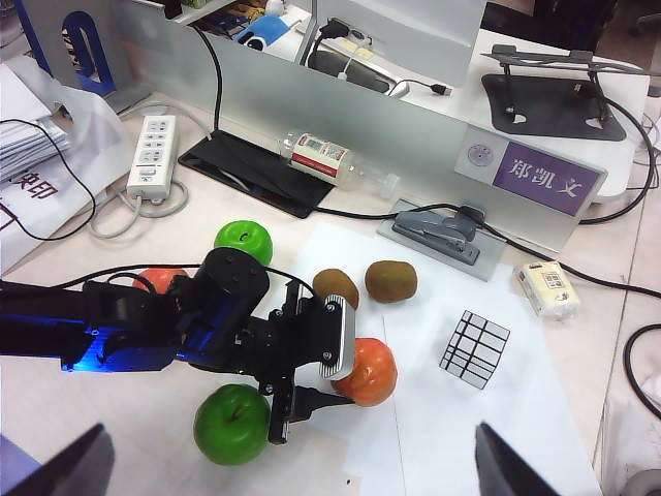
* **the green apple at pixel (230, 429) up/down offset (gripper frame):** Down 12.4 in
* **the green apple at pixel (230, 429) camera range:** 18.3 in
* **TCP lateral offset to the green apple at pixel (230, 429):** Left 4.0 in
